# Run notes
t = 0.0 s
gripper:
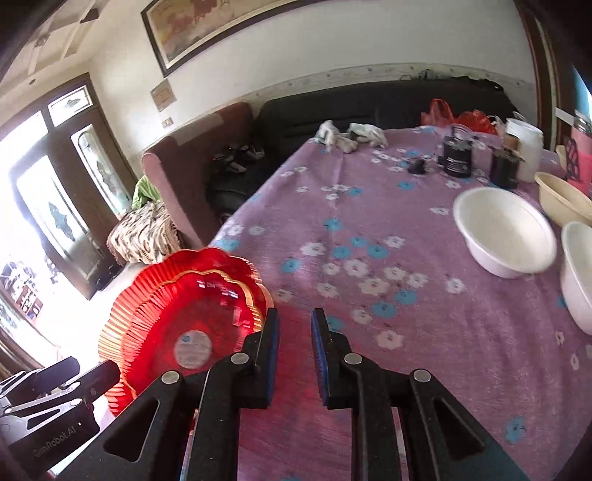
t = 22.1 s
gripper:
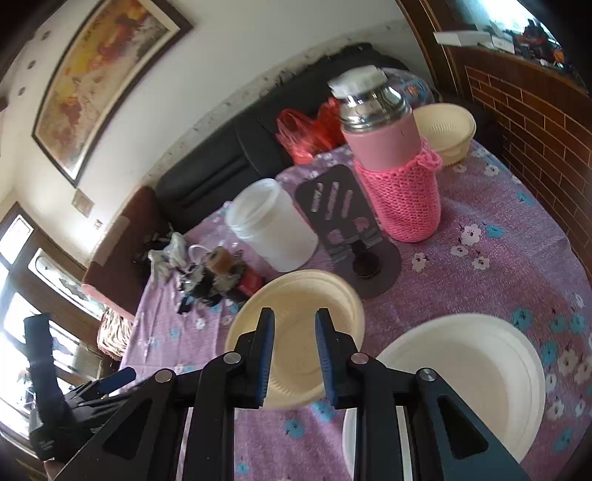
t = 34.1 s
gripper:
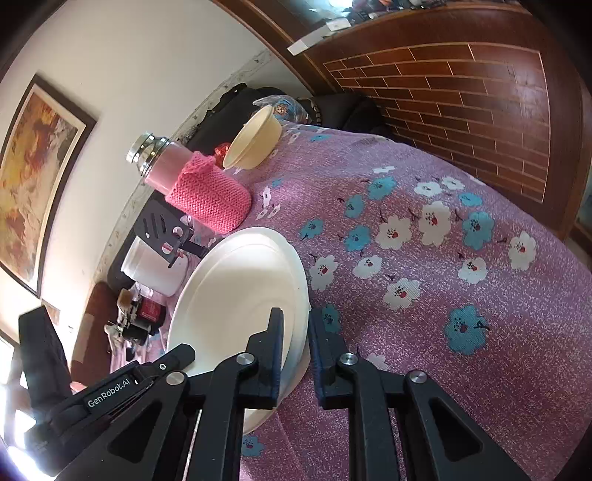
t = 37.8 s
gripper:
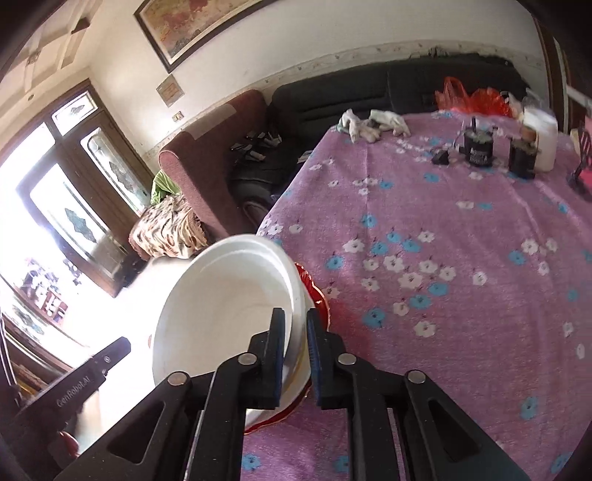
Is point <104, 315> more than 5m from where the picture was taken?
No.
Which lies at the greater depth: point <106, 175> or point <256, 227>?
point <106, 175>
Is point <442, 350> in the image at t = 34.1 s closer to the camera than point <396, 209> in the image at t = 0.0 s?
Yes.
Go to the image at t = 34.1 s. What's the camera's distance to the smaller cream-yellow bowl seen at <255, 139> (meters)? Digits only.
0.328
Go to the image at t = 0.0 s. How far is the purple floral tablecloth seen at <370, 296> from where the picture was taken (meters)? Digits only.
0.204
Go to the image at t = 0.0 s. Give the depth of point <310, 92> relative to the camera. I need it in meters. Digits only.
1.266
